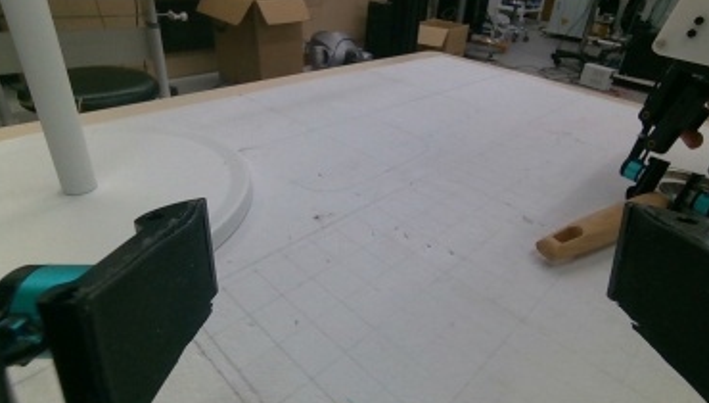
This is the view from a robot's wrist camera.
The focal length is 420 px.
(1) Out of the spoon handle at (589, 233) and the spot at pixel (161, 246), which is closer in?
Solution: The spot at pixel (161, 246).
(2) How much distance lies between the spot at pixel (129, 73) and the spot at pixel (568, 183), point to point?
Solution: 1.248 metres.
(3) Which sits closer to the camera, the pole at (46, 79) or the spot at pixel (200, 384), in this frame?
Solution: The spot at pixel (200, 384).
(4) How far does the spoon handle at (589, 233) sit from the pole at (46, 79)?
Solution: 0.328 metres.
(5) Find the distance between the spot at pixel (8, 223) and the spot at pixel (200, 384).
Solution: 0.158 metres.
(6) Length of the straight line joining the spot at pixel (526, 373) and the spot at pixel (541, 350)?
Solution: 0.018 metres.
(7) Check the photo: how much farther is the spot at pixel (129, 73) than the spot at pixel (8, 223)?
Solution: 0.974 metres.
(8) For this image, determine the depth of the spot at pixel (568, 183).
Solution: 0.351 metres.
